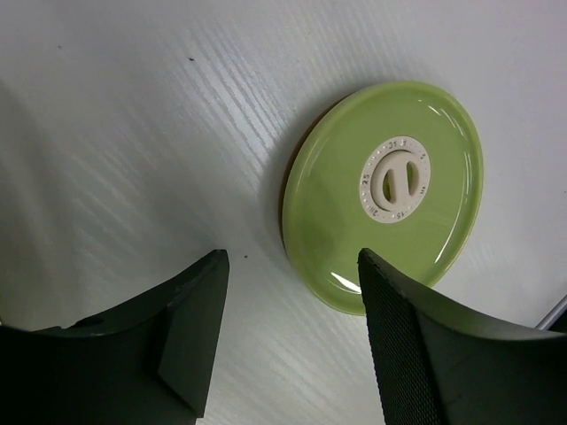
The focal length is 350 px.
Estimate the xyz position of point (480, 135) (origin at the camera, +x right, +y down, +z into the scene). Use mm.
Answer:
(109, -44, 194)

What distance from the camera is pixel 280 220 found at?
15.7 cm

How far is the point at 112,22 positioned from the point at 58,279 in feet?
0.303

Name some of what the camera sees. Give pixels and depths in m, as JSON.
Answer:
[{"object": "lid", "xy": [385, 190], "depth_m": 0.170}]

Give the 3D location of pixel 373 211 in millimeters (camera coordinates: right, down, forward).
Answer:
(41, -1, 168)

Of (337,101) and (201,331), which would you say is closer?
(201,331)

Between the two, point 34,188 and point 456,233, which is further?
point 456,233

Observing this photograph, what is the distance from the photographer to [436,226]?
188 mm

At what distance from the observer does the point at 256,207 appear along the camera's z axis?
151mm

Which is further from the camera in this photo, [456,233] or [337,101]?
[456,233]

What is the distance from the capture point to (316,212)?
0.154 metres

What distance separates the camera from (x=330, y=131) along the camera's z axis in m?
0.144

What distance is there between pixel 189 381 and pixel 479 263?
0.202 meters

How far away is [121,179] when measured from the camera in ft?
0.414

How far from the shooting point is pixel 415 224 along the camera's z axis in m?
0.181

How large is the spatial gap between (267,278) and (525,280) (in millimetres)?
211

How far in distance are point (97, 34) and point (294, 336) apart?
0.507 feet

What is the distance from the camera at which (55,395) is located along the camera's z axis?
4.9 centimetres
